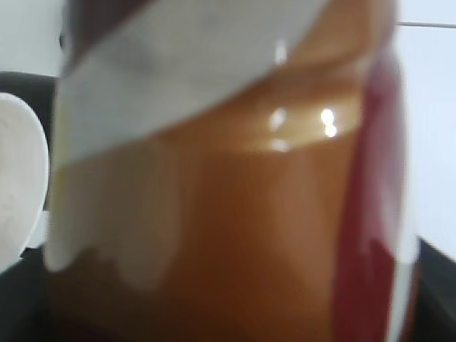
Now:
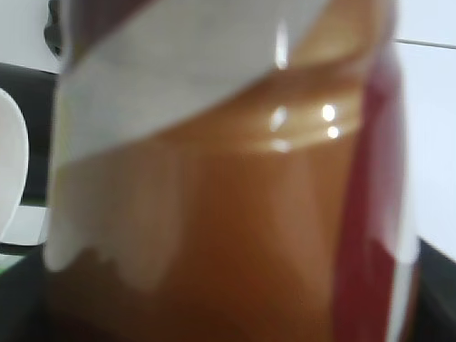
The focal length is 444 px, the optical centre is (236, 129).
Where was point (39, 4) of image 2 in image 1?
[54, 12]
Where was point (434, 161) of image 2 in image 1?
out of view
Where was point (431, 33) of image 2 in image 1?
[451, 15]
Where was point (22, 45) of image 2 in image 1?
[39, 54]
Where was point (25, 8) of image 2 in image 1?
[41, 17]
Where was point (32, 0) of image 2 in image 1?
[46, 8]
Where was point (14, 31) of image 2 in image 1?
[30, 40]
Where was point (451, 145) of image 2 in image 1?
out of view
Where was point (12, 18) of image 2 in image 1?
[28, 27]
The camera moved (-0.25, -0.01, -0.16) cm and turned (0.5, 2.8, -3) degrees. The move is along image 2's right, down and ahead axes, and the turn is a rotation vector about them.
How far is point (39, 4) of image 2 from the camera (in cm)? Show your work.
Same point in image 1: (54, 12)
Lens distortion: small
Without the rotation = (54, 12) rotated by (-0.5, -2.8, 3) degrees = (35, 4)
Disparity in x = 35 - 39 = -4 px, too small to triangulate
Depth by eye ≈ 31.5 cm
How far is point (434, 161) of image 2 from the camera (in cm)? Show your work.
Same point in image 1: out of view, so can't triangulate
Depth by eye ≈ 48.3 cm
